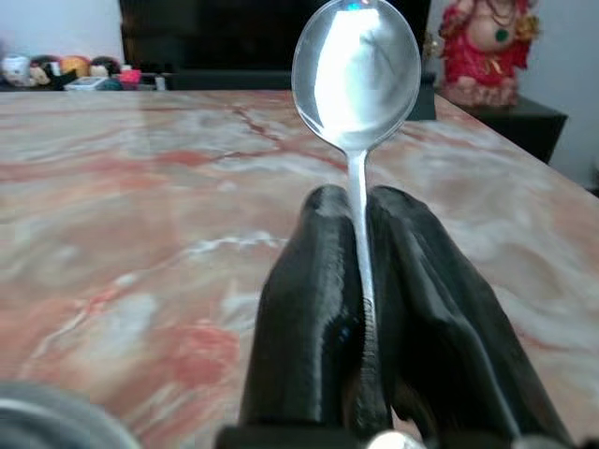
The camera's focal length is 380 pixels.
(1) Tell me how far it is between the surface at (372,108) and the surface at (53,328). (Unit: millimeters)
Solution: 202
(2) How far off is the surface at (250,259) from whoever took this picture in millimeters?
Solution: 255
(3) I need the actual distance from the surface at (122,366) to the surface at (104,430), not the on-screen one. (Unit: millimeters)
Solution: 41
(4) How far is it from the surface at (250,259) over to the surface at (12,152) in millimeters?
Solution: 372
(5) In terms of distance to the camera, which is greater: the surface at (104,430) or the surface at (372,108)?
Solution: surface at (104,430)
(6) How do the surface at (53,328) and the surface at (12,152) compare, which is closer to the camera?
Solution: surface at (53,328)
(7) Could you estimate how far the surface at (122,366) is from the camera in millimeters?
Solution: 181
(8) how far away is the surface at (233,320) from the camera in this shot
(Unit: millimeters)
Solution: 208
